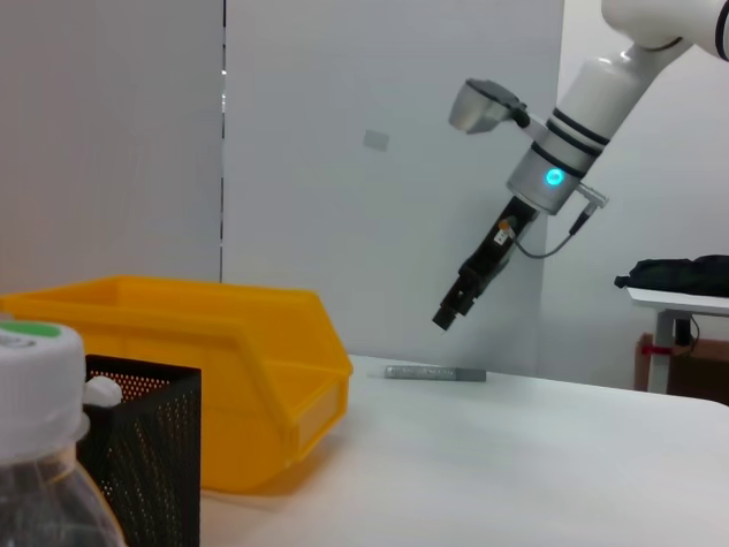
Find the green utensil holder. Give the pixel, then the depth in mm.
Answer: I can't see the green utensil holder here.
